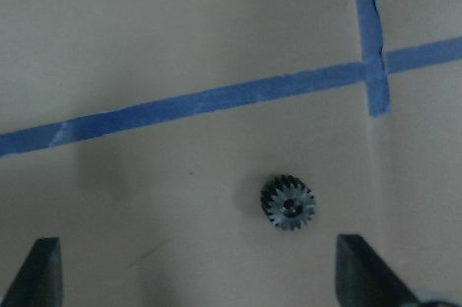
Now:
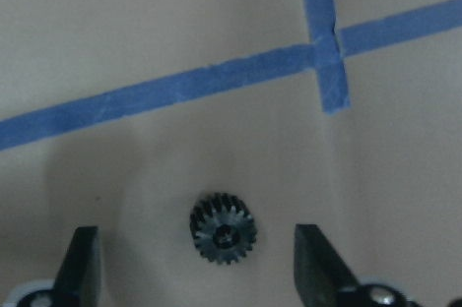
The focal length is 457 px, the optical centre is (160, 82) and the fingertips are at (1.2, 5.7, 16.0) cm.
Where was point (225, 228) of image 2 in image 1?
[290, 201]
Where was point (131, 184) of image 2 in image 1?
[217, 163]
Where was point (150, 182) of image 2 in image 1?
[231, 163]
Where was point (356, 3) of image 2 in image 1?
[399, 33]
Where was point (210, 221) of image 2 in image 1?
[280, 196]
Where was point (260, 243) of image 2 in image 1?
[317, 215]
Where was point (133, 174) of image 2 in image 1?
[220, 156]
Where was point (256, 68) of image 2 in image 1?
[320, 78]
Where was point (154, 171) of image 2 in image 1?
[235, 155]
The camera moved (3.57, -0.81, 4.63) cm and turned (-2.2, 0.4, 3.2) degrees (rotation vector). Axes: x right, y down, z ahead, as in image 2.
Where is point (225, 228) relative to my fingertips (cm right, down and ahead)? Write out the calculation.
Same point in image 1: (290, 201)
Lens distortion: small
Without the rotation = (290, 201) rotated by (2.2, -0.4, -3.2) degrees = (291, 175)
Disparity in x = 291 - 225 = 66 px
Pixels from centre = 291 - 160 = 131 px
Depth = (focal length * move right - pixels from centre * move ahead) / disparity = (457 * 3.57 - 131 * 4.63) / 66 = (1631.49 - 606.53) / 66 = 1024.96 / 66 = 15.5 cm
Right of the camera = (x - centre x) * depth / focal length = (225 - 160) * 15.5 / 457 = 2.2 cm
Down from the camera = (y - centre y) * depth / focal length = (228 - 82) * 15.5 / 457 = 5.0 cm
From the fingertips = (right, down, depth) - fingertips = (2.2, 5.0, 15.5) - (1.2, 5.7, 16.0) = (1.0, -0.7, -0.5) cm
Between the fingers? yes
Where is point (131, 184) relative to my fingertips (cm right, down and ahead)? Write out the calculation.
Same point in image 1: (217, 163)
Lens distortion: small
Without the rotation = (217, 163) rotated by (2.2, -0.4, -3.2) degrees = (217, 142)
Disparity in x = 217 - 131 = 86 px
Pixels from centre = 217 - 160 = 57 px
Depth = (focal length * move right - pixels from centre * move ahead) / disparity = (457 * 3.57 - 57 * 4.63) / 86 = (1631.49 - 263.91) / 86 = 1367.58 / 86 = 15.9 cm
Right of the camera = (x - centre x) * depth / focal length = (131 - 160) * 15.9 / 457 = -1.0 cm
Down from the camera = (y - centre y) * depth / focal length = (184 - 82) * 15.9 / 457 = 3.5 cm
From the fingertips = (right, down, depth) - fingertips = (-1.0, 3.5, 15.9) - (1.2, 5.7, 16.0) = (-2.2, -2.2, -0.1) cm
Between the fingers? no
